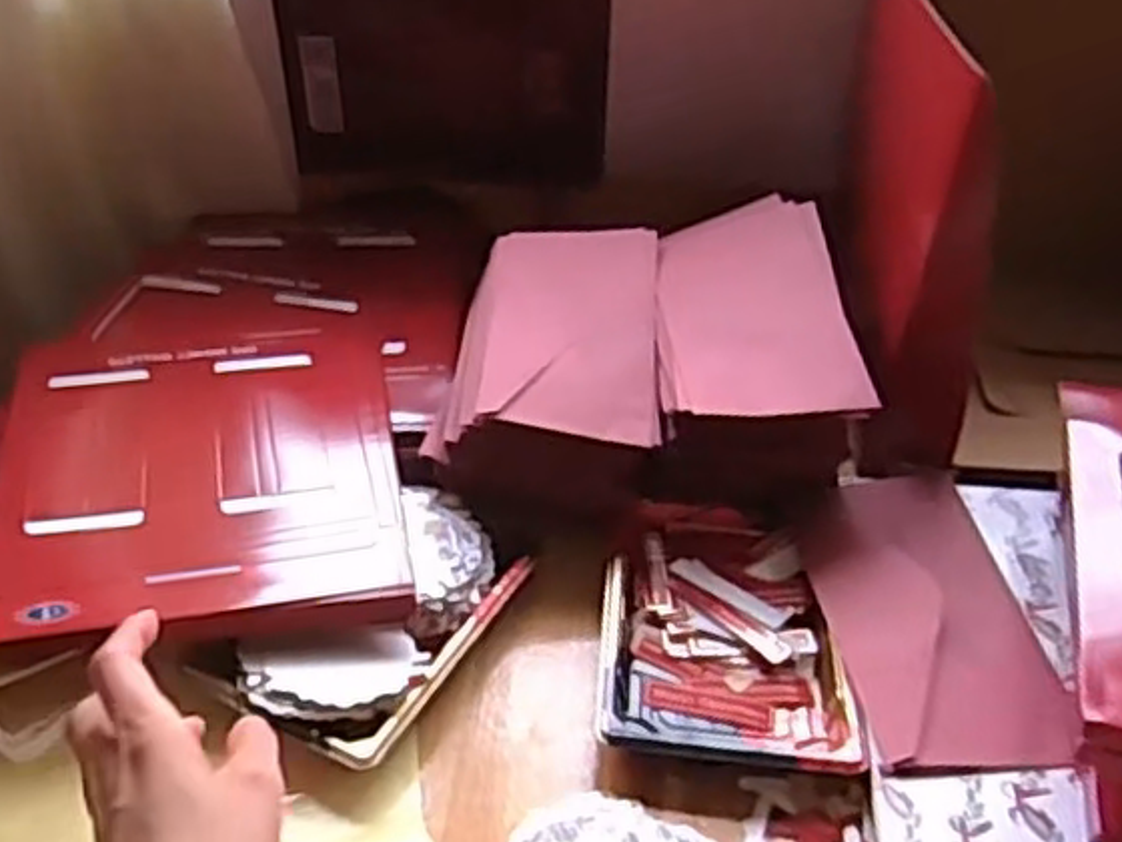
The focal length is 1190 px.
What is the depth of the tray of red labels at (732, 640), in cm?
57.5
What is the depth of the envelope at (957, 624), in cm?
56.0
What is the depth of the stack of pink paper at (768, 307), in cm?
66.6
